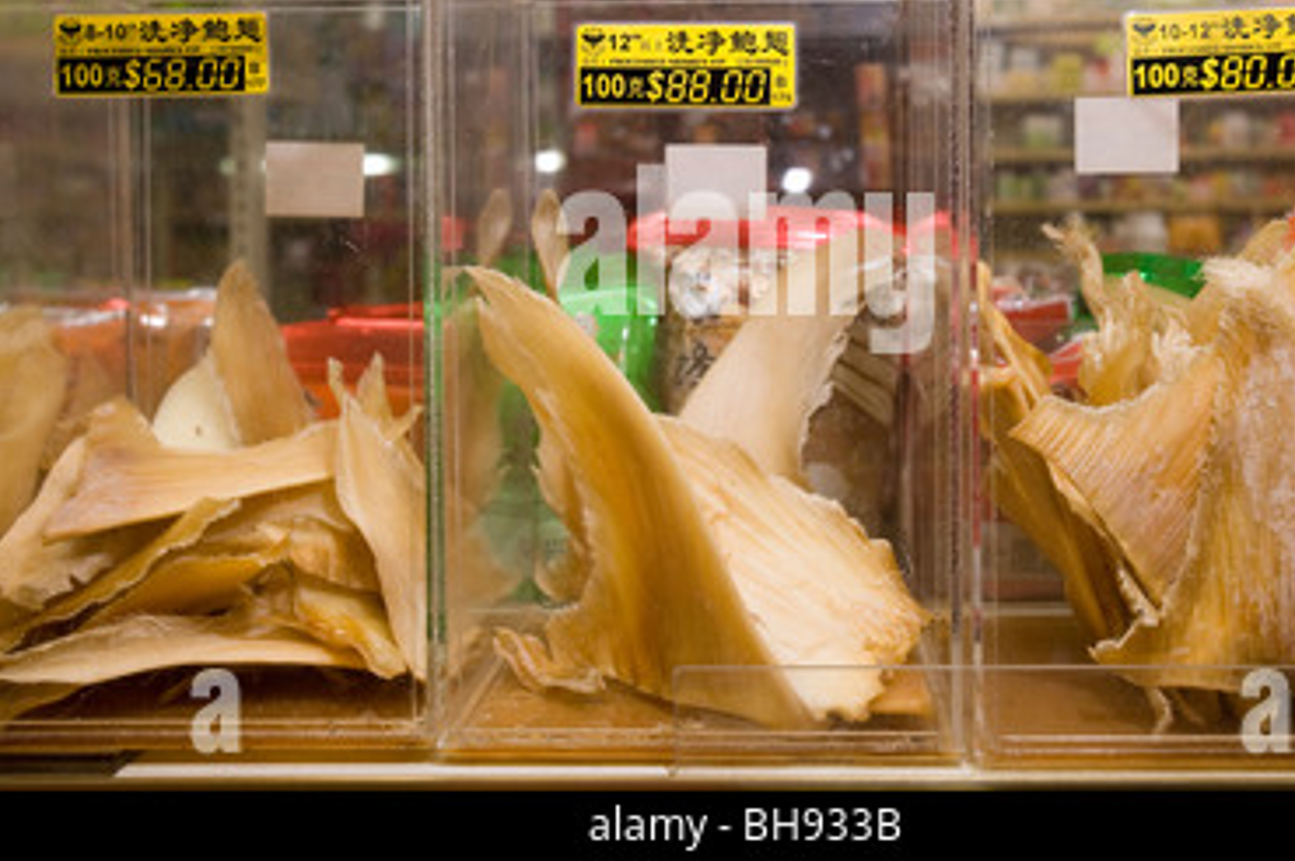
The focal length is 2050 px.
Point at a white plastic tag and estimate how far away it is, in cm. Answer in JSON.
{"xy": [1125, 134], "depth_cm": 113.0}
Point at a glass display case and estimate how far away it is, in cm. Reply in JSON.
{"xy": [1244, 330], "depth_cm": 103.6}
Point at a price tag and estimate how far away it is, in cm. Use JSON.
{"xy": [1240, 50], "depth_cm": 111.5}
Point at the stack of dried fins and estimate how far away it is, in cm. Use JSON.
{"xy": [1261, 456], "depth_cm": 103.8}
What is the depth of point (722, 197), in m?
1.21
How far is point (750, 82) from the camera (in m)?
1.19
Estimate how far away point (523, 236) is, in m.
1.23
